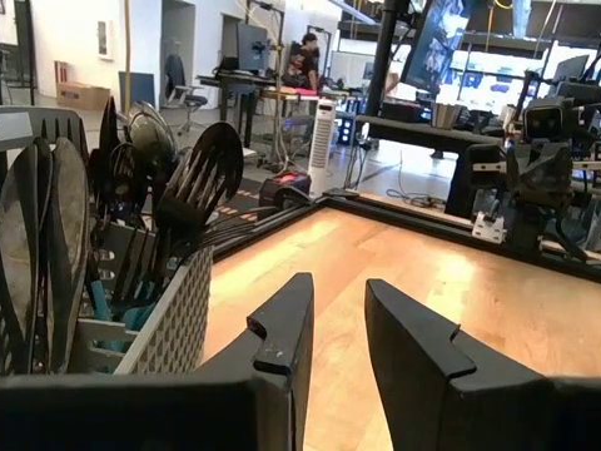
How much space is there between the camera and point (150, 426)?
3.6 centimetres

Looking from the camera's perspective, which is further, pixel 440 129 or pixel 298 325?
pixel 440 129

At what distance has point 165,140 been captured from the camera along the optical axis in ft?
0.895

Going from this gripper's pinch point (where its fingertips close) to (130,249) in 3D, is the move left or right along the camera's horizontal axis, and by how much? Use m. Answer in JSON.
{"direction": "left", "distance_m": 0.109}

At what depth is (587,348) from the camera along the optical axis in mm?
444

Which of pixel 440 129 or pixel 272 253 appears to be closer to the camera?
pixel 272 253

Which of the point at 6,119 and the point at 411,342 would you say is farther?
the point at 6,119

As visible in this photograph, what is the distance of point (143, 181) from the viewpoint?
10.28 inches

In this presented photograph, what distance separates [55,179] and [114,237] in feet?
0.142

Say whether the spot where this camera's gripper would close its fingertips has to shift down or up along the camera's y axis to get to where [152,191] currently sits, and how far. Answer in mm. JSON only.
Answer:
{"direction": "up", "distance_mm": 42}

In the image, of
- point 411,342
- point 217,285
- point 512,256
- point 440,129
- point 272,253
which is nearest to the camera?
point 411,342

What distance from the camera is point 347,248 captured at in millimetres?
623

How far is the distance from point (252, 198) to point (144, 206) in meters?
3.023

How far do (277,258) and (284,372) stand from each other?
501 millimetres

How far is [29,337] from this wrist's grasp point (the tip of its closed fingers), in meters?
0.164

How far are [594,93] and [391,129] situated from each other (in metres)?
0.774

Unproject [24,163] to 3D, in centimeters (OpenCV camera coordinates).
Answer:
(-13.9, -3.1, 20.6)

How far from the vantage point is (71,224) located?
0.705ft

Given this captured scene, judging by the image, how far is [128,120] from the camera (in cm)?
27.5

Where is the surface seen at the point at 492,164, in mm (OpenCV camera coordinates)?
(271, -86, 565)

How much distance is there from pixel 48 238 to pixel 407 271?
1.537 feet

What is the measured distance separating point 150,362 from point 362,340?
27.3cm

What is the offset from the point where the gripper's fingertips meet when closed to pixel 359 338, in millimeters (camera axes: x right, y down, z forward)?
(47, 94, 296)

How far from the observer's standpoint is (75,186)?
8.71 inches

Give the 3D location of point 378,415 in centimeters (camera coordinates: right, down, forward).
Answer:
(6.1, 14.8, 31.2)

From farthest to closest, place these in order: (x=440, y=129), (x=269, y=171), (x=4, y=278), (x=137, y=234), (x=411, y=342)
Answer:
(x=269, y=171)
(x=440, y=129)
(x=137, y=234)
(x=4, y=278)
(x=411, y=342)

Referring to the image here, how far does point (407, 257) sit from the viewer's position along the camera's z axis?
0.622 meters
